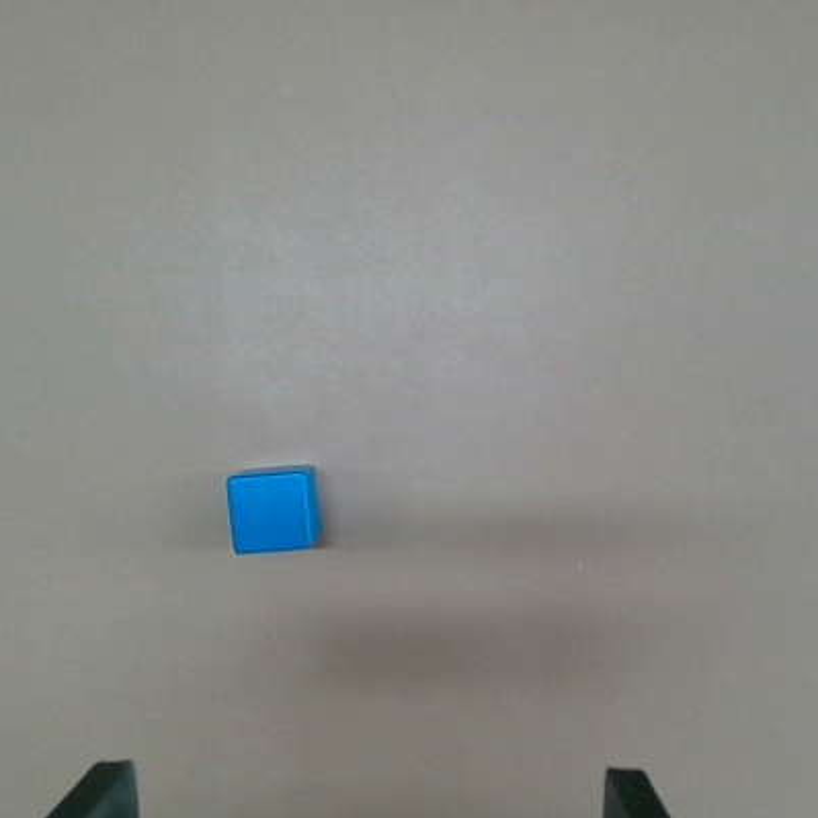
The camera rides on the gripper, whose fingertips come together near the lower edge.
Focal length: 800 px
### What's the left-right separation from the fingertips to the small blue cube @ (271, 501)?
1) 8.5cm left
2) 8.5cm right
1

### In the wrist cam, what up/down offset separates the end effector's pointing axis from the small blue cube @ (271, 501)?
1.7cm up

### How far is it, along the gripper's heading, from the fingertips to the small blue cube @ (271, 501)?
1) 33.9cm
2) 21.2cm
1

